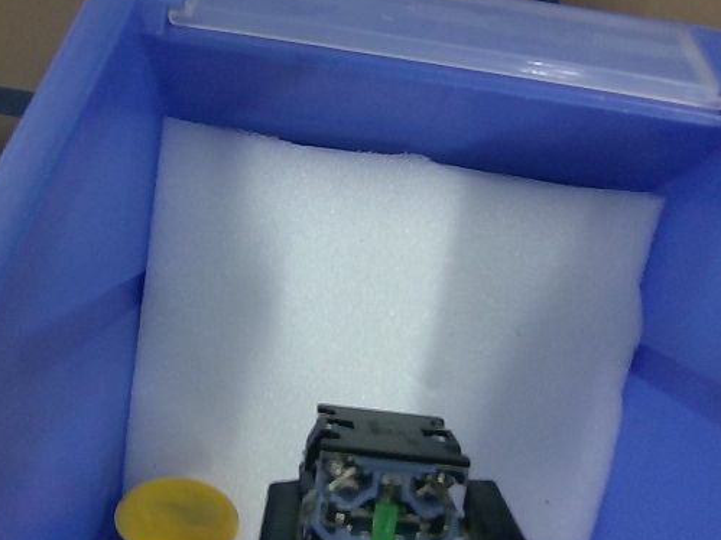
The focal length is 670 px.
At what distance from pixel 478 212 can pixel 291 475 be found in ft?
0.37

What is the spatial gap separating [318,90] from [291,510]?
0.12m

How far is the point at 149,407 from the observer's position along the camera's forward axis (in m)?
0.23

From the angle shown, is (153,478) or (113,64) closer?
(113,64)

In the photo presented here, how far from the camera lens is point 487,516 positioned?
0.455ft

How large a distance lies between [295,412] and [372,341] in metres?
0.04

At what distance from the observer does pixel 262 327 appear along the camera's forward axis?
0.23 metres

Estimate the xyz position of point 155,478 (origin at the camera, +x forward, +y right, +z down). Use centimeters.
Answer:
(23.1, -7.2, 7.3)

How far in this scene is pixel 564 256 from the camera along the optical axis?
231 mm

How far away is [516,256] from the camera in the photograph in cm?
23.0

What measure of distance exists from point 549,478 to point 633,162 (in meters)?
0.11

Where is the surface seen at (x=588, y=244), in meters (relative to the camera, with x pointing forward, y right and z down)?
(0.231, 0.077, -0.009)

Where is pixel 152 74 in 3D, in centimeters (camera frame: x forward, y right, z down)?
(19.3, -6.0, -5.7)

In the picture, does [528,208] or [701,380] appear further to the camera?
[528,208]

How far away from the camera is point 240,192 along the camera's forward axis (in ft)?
0.72

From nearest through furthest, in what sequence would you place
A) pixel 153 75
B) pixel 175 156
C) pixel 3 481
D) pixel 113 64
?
pixel 3 481 → pixel 113 64 → pixel 153 75 → pixel 175 156

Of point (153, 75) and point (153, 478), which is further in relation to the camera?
point (153, 478)

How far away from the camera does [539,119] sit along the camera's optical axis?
0.20 m

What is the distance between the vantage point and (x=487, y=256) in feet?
0.75

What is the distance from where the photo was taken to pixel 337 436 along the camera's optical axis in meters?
0.15

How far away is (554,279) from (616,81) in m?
0.07

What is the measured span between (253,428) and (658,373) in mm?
137

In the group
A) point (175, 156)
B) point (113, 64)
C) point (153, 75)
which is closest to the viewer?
point (113, 64)
